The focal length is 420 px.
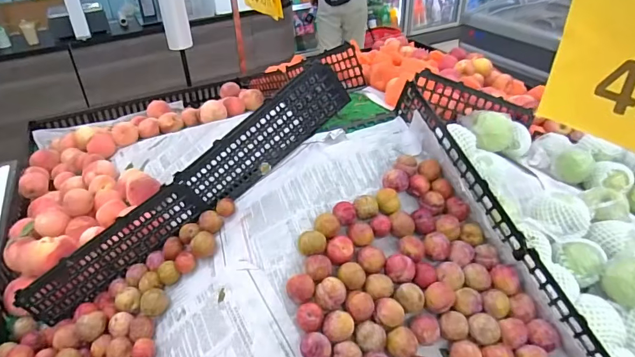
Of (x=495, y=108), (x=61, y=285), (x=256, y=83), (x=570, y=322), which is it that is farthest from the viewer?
(x=256, y=83)

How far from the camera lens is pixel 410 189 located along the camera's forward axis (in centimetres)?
80.6

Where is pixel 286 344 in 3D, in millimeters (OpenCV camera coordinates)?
(-50, 246, 646)

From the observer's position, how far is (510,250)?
2.391ft

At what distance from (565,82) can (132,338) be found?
2.373 feet

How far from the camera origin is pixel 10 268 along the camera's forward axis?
0.850 meters

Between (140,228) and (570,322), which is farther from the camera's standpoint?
(140,228)

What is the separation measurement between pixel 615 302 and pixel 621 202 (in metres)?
0.186

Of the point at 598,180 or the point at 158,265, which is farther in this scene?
the point at 598,180

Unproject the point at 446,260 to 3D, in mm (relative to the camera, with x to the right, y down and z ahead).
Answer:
(212, 135, 740)

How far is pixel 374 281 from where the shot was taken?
0.689 metres

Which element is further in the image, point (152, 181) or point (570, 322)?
point (152, 181)

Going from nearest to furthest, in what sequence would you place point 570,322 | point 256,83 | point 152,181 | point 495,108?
point 570,322 → point 152,181 → point 495,108 → point 256,83

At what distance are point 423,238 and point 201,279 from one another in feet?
1.305

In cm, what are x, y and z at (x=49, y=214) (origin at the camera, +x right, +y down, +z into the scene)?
(-61.4, 8.2, 91.8)

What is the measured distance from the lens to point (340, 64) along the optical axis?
1029 millimetres

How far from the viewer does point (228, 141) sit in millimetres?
807

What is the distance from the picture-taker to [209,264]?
30.70 inches

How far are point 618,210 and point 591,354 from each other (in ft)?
0.989

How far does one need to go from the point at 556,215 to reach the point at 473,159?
167 millimetres

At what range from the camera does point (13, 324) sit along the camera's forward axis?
791 millimetres

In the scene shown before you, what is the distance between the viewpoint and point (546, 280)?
2.227 feet

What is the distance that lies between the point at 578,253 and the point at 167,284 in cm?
70.6
